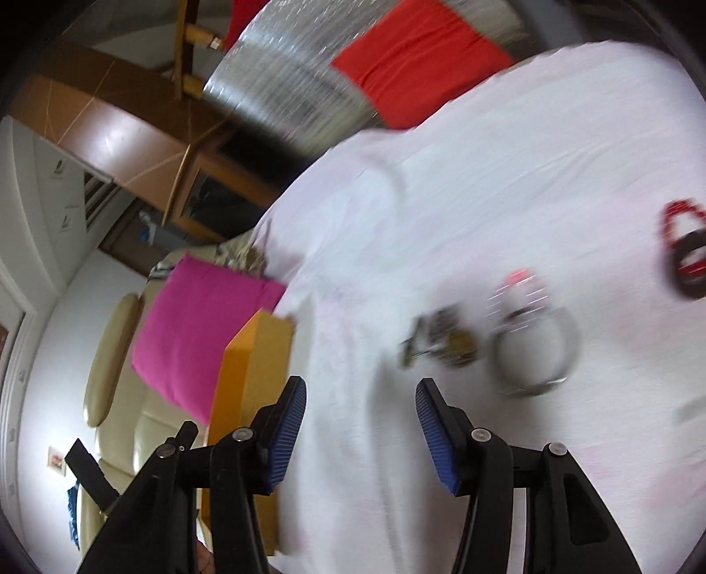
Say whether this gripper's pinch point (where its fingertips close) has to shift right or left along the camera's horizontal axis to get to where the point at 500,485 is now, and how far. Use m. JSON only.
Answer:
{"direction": "right", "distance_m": 0.035}

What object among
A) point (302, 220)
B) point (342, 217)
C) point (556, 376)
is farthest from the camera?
point (302, 220)

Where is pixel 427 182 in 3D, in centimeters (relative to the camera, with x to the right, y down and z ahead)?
(9.2, -16.9, 31.9)

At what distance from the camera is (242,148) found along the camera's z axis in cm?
81.9

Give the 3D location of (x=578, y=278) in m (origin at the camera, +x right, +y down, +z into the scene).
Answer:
(0.142, -0.021, 0.131)

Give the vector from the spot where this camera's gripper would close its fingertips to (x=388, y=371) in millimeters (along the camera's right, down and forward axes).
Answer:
(26, 16, 109)

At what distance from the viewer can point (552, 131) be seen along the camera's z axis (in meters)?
0.180

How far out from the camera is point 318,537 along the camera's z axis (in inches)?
7.75

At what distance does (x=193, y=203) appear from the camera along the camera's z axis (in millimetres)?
876

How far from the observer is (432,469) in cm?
16.0

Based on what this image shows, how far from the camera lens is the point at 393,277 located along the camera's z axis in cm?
28.5

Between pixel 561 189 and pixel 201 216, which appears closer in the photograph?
pixel 561 189

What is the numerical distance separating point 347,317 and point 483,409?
0.647 ft

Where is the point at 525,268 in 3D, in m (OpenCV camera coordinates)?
(0.120, -0.031, 0.167)

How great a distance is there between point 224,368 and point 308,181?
0.463 metres

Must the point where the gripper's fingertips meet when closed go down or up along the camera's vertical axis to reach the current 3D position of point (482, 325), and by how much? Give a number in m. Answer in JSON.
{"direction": "up", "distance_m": 0.027}

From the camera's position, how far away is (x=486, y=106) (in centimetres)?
29.5

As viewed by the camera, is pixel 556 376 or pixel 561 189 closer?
pixel 556 376

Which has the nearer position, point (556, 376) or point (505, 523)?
point (505, 523)

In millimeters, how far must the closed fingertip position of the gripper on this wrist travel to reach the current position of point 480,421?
87

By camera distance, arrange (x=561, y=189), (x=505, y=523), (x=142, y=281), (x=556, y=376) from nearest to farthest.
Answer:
(x=505, y=523), (x=556, y=376), (x=561, y=189), (x=142, y=281)

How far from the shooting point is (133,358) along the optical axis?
21.81 inches

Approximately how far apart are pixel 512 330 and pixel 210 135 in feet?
3.479

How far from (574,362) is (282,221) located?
641 mm

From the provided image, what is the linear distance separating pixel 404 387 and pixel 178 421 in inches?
26.19

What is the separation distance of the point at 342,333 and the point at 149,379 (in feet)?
1.873

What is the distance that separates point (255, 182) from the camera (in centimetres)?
83.3
